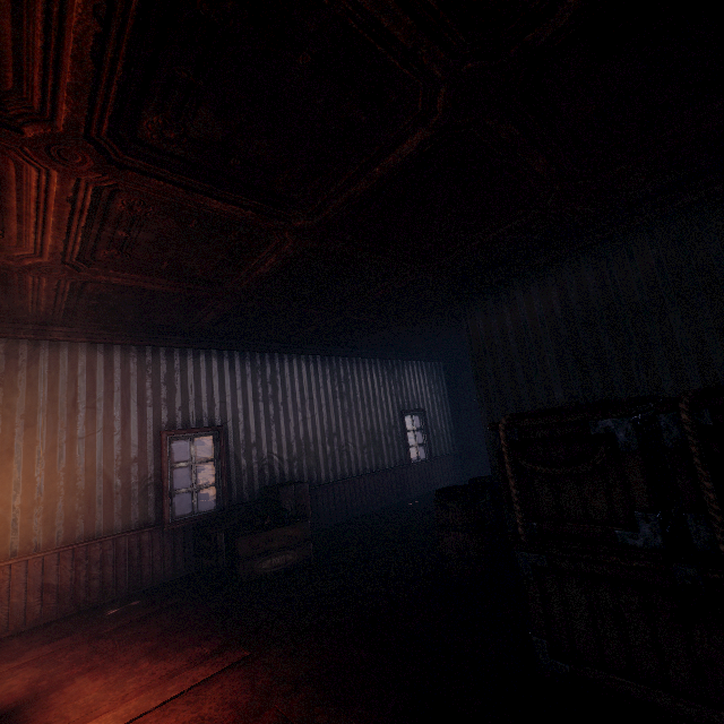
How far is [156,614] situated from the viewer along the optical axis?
4.44 m

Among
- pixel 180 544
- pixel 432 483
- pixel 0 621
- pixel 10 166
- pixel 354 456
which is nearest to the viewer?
pixel 10 166

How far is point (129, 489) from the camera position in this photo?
5.56 metres

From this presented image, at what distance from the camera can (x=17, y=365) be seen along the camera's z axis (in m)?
5.03

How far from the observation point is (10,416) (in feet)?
16.0

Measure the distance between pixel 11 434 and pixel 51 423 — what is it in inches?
16.4

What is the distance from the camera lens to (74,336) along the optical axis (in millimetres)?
5484

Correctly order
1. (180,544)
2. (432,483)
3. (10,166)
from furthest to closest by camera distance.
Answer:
1. (432,483)
2. (180,544)
3. (10,166)

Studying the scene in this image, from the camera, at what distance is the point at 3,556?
4547mm

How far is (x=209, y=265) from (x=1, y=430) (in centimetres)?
368

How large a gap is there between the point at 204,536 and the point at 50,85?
5.81 meters

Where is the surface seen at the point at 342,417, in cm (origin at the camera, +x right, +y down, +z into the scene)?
(-47, 134, 865)

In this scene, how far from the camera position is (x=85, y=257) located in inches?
145

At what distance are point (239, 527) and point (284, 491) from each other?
887 mm

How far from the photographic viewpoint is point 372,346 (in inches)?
366

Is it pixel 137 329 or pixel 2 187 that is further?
pixel 137 329

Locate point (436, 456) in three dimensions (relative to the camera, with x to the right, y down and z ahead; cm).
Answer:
(218, 278, 1066)

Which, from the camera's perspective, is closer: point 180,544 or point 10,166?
point 10,166

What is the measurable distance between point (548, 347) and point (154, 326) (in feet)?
19.5

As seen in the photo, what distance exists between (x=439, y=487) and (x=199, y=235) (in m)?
9.21

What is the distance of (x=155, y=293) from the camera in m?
4.70

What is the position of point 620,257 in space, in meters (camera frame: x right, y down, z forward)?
(3.06, -1.24, 4.29)
